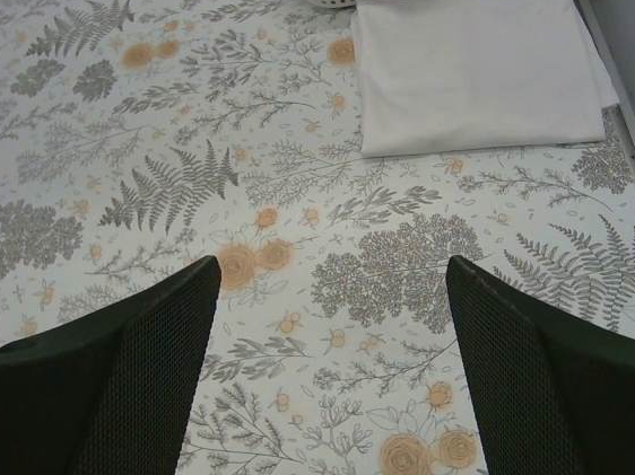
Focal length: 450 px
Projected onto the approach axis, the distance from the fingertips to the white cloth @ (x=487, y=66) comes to 0.30 m.
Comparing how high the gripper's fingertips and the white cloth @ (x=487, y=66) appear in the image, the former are lower.
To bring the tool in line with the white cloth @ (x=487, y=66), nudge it right.
